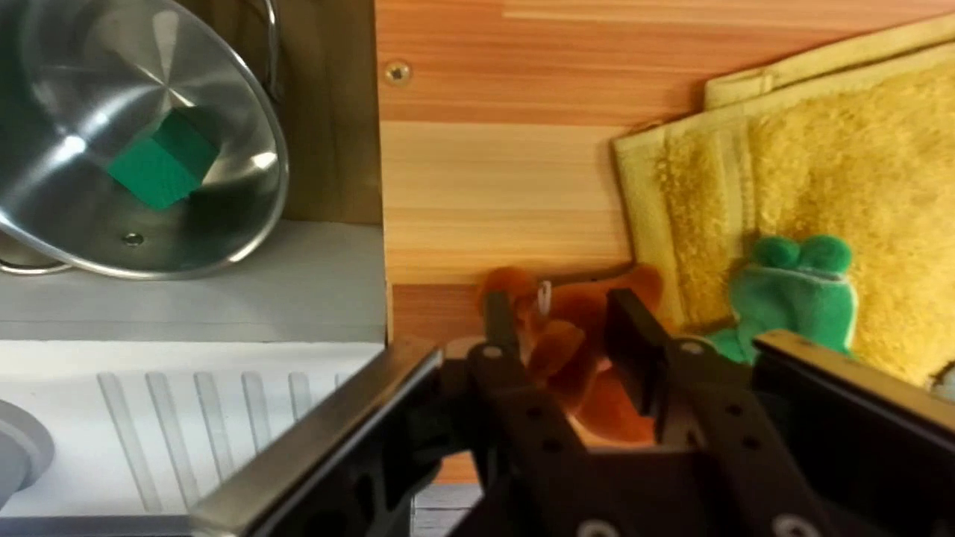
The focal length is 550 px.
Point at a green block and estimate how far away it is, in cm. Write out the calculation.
Pixel: (160, 159)
Edges: (133, 195), (201, 132)
Span in the image = sqrt((201 - 133)^2 + (195 - 132)^2) = 93 px
Actual span: about 4.0 cm
Distance = focal length * actual span / span in the image = 550 * 4.0 / 93 = 23.7 cm
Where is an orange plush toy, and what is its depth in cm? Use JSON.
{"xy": [615, 410], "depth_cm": 16.5}
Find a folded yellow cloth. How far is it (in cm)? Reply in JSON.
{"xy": [881, 171], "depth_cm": 17.4}
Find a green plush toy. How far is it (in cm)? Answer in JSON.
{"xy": [791, 298], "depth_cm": 16.8}
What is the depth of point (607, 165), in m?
0.179
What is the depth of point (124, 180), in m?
0.238
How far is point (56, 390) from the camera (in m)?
0.214
